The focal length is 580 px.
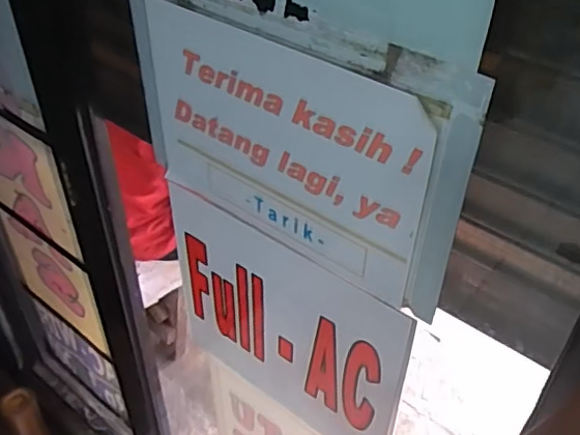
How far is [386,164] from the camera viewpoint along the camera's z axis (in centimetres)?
47.0

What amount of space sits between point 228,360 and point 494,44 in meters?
0.558

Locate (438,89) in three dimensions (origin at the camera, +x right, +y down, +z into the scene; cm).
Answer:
(10.6, -9.1, 40.8)

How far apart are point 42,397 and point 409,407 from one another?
1.039m

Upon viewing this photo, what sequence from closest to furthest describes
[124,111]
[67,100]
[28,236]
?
1. [67,100]
2. [124,111]
3. [28,236]

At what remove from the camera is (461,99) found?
0.400 metres

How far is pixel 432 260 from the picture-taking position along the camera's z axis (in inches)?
19.16

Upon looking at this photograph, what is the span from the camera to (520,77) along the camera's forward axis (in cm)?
49.9

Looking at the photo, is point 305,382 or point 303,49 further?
point 305,382

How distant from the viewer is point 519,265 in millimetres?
594

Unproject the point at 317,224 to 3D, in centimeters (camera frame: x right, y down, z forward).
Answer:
(2.7, 0.7, 56.3)

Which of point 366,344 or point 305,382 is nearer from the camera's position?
point 366,344

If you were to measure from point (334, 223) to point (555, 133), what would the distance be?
0.701 ft

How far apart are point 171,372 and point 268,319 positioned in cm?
114.7

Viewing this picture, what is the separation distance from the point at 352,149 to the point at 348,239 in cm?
9.6

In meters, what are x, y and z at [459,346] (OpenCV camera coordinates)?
(0.531, 0.405, 1.776)

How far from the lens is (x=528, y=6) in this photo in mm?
468

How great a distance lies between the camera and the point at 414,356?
69.66 inches

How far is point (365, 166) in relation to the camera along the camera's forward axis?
1.591 ft

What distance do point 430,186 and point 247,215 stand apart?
0.243 metres

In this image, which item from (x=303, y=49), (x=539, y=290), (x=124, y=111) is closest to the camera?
(x=303, y=49)

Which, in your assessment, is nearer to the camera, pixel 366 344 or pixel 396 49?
pixel 396 49

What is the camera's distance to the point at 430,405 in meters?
1.754
